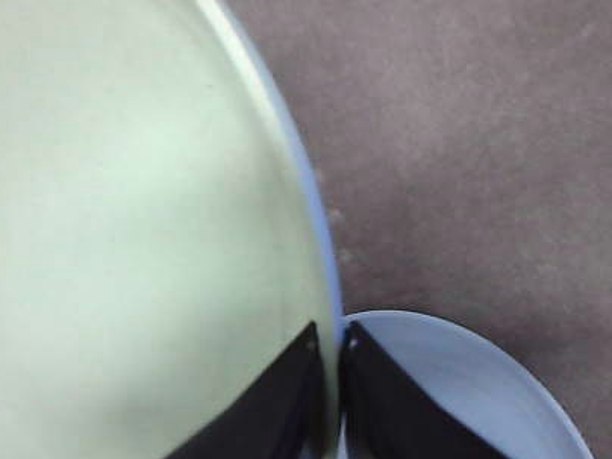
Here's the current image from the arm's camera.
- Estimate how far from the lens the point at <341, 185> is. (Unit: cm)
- 37.6 centimeters
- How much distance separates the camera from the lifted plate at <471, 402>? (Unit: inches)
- 12.8 inches
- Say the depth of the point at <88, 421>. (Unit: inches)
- 7.2 inches
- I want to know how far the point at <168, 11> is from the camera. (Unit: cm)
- 13.5 centimeters
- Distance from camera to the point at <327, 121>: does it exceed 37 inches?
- no
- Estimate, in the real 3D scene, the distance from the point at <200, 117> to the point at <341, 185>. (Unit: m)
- 0.239 meters
